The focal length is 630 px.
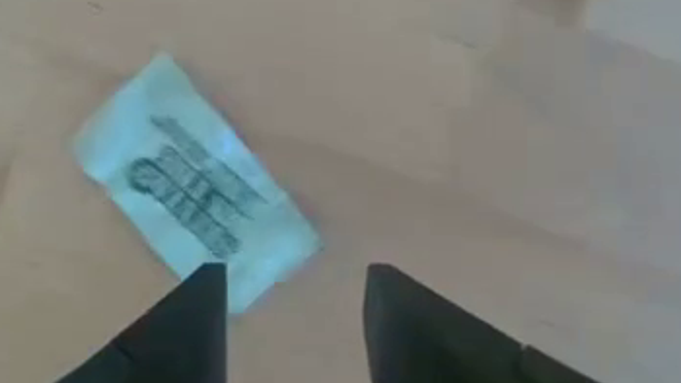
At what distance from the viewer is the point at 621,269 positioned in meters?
0.162

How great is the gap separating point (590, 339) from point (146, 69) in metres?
0.125

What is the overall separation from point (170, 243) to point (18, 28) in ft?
0.203

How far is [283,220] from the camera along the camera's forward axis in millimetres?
152

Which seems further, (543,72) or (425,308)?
(543,72)

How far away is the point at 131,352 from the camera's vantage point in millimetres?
69

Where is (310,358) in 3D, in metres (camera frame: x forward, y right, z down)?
(0.159, -0.008, 0.042)

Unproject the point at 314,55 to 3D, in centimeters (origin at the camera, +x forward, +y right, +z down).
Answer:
(14.5, -0.6, -3.1)

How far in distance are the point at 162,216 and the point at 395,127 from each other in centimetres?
5.9

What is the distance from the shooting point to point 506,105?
0.498 ft

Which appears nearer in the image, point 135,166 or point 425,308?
point 425,308

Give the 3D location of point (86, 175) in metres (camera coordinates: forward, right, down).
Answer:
(0.145, -0.061, -0.004)

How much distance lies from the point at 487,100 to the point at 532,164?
18 mm

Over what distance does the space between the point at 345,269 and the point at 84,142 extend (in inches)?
2.73

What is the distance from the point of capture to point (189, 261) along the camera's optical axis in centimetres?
15.1

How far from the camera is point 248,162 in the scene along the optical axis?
0.148 metres

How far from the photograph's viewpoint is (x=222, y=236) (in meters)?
0.151

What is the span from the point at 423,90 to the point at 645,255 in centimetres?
6.6

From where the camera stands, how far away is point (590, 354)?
165 mm

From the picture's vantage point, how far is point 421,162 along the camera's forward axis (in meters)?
0.152
